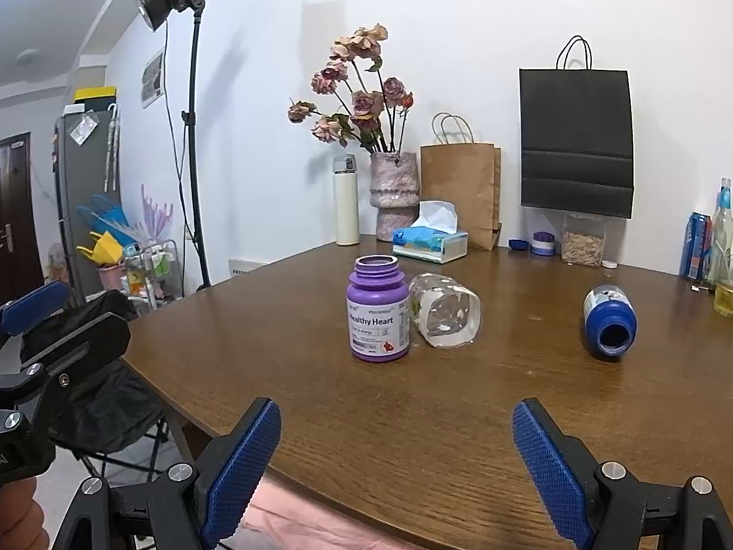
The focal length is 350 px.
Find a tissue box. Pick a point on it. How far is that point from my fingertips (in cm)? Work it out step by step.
Where the fingertips would meet: at (399, 400), depth ≈ 12.9 cm
Tissue box: at (416, 242), depth ≈ 71.3 cm
Ahead = object depth − fingertip depth = 71.3 − 12.9 = 58.4 cm
Right of the fingertips ≈ 4.0 cm
Down from the fingertips ≈ -16.8 cm
Distance = √(ahead² + right² + down²) = √(58.4² + 4.0² + (-16.8)²) = 60.9 cm
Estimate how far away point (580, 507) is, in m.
0.062
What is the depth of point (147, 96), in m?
1.415
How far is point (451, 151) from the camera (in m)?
0.805
